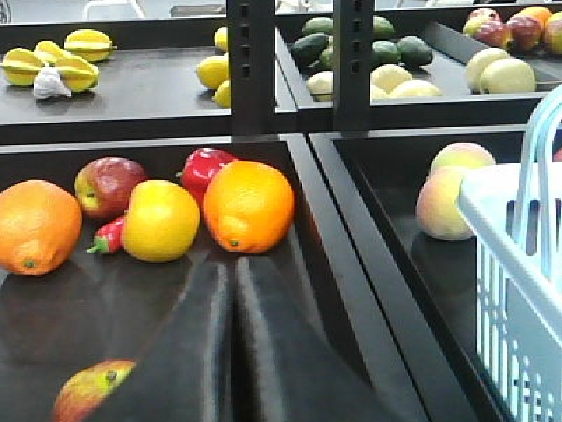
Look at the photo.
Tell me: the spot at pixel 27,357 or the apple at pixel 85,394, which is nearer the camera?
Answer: The apple at pixel 85,394 is in front.
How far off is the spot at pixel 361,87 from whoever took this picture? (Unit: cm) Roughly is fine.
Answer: Estimated at 84 centimeters.
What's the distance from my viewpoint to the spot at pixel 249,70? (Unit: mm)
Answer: Estimated at 815 millimeters.
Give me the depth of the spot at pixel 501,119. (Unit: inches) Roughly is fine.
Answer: Looks like 37 inches.
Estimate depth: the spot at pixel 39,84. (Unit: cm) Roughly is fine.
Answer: Looks like 119 centimeters.
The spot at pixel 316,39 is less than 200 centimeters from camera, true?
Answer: Yep
